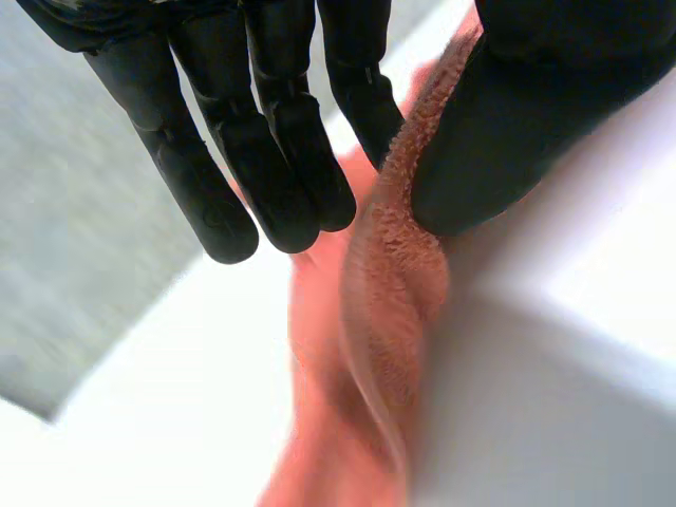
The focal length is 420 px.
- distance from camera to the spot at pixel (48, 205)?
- The camera is 56.4 centimetres from the spot at pixel (48, 205).
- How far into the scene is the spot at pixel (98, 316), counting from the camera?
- Looks like 61.3 centimetres.
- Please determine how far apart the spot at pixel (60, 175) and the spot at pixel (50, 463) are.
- About 36.6 centimetres apart.
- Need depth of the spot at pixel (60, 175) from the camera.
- The camera is 56.3 centimetres from the spot at pixel (60, 175).
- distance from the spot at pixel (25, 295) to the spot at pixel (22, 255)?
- I'd say 5.7 centimetres.
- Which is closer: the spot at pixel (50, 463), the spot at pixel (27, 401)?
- I'd say the spot at pixel (50, 463).
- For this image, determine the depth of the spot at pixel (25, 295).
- Approximately 57.2 centimetres.
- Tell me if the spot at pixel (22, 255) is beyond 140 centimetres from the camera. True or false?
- false
